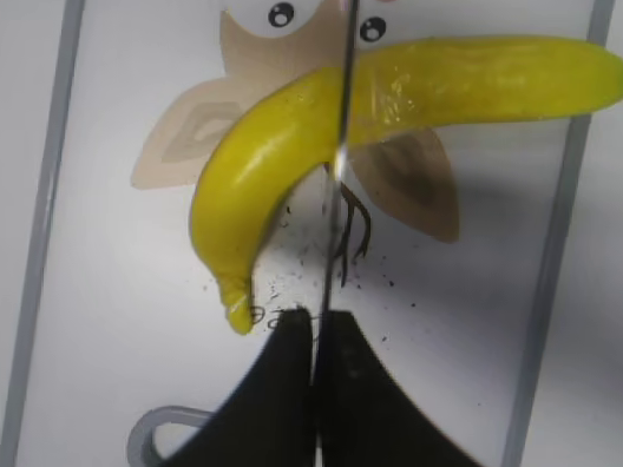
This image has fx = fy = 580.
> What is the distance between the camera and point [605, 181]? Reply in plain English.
Measured from the camera, point [605, 181] is 24.5 cm away.
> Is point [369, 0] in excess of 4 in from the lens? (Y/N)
Y
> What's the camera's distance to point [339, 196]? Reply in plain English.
Point [339, 196] appears at a camera distance of 24.4 cm.
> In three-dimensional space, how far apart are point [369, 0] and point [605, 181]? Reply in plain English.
From point [369, 0] to point [605, 181] it is 12.4 cm.
